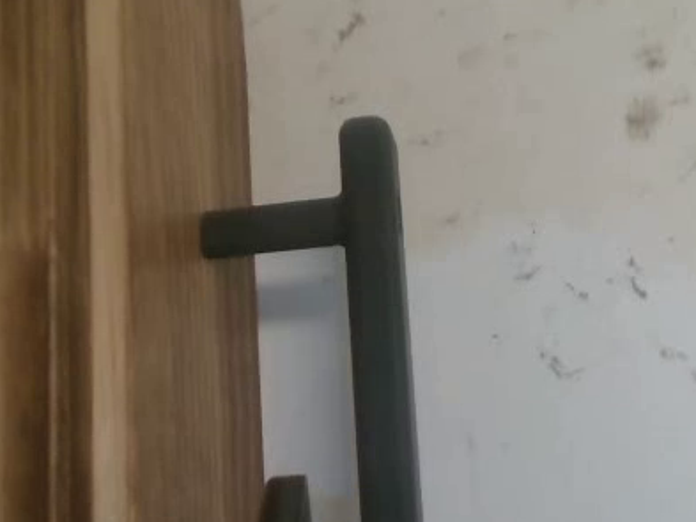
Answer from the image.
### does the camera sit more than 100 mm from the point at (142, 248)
Yes.

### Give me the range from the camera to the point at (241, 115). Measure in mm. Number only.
366

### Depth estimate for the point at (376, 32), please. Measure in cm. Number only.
37.6

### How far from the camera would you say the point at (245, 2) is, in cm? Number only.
38.8

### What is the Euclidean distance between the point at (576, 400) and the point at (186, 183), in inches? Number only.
5.4

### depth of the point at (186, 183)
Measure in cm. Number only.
29.6

